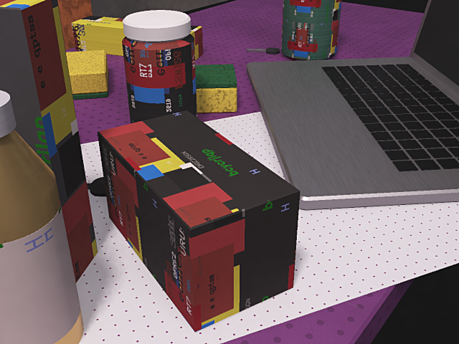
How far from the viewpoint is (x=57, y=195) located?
25.8 cm

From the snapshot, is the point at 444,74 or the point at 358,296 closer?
the point at 358,296

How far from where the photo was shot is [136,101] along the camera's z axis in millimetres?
487

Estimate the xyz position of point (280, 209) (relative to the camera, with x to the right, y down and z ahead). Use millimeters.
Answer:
(28, 21, 293)

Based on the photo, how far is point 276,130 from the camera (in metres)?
0.504

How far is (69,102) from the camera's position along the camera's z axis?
0.303 metres

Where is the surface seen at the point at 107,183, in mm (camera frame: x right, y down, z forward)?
(-86, 8, 375)

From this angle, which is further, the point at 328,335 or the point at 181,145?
the point at 181,145

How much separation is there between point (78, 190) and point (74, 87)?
0.303 m

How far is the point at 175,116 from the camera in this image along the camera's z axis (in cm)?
38.4

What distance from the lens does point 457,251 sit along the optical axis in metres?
0.362

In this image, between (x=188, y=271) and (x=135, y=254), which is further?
(x=135, y=254)

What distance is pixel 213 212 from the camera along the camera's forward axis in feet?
0.906

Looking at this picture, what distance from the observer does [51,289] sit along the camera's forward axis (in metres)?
0.261

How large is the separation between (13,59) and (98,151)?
0.233 metres

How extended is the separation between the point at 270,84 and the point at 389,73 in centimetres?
15.1

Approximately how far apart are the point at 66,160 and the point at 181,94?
0.641ft
